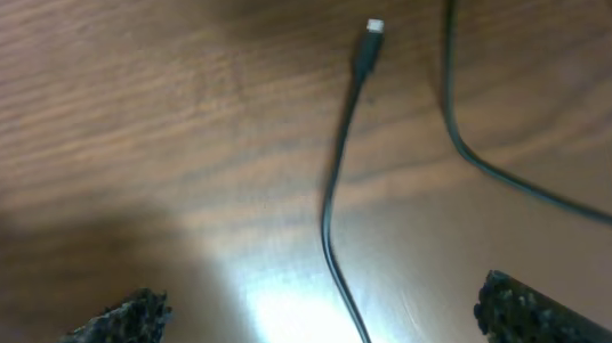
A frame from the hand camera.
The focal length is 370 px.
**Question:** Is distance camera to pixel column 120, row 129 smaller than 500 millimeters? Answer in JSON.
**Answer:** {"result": true}

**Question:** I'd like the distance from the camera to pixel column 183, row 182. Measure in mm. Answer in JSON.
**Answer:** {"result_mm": 212}

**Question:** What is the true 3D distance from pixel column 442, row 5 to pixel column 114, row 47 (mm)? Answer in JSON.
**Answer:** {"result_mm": 183}

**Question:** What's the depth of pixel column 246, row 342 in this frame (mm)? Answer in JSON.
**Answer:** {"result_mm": 221}

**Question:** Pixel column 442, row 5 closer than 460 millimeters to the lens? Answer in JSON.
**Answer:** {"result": true}

